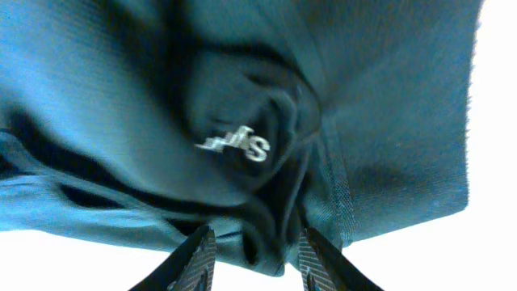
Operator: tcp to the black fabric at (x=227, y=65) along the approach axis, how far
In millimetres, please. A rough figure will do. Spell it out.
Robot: thirty-eight millimetres
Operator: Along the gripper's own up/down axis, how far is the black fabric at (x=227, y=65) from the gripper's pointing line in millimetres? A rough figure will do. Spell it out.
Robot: fifty-six millimetres up
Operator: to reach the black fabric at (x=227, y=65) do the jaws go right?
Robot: nope
